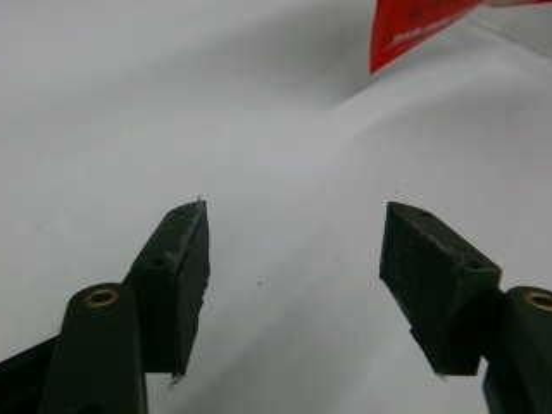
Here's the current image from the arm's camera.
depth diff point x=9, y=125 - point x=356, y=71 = -7cm.
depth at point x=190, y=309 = 8cm.
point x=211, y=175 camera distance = 20cm.
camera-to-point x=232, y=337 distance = 15cm.
